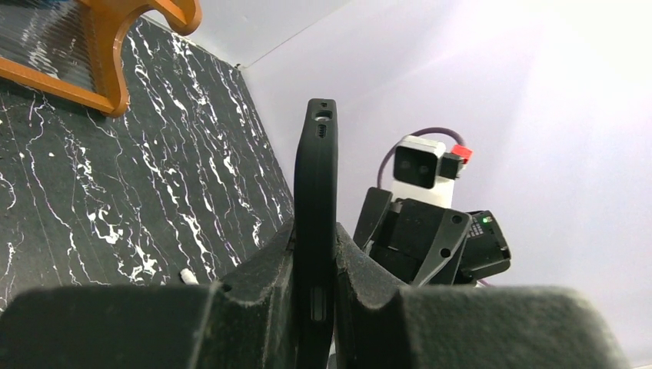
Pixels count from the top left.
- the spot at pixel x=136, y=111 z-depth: 47.3 cm
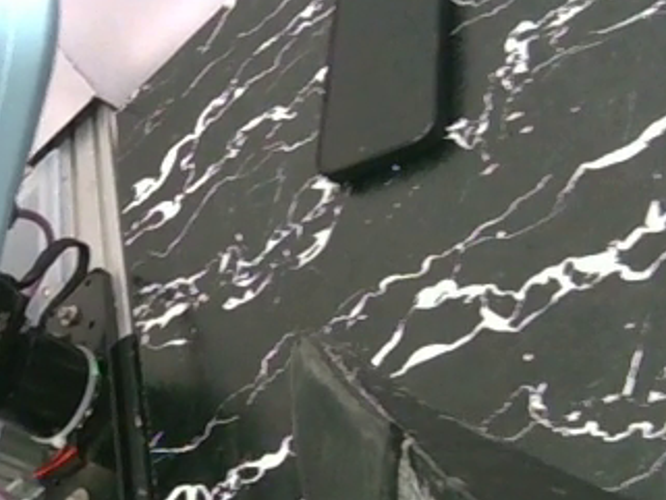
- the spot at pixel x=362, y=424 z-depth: 10.4 cm
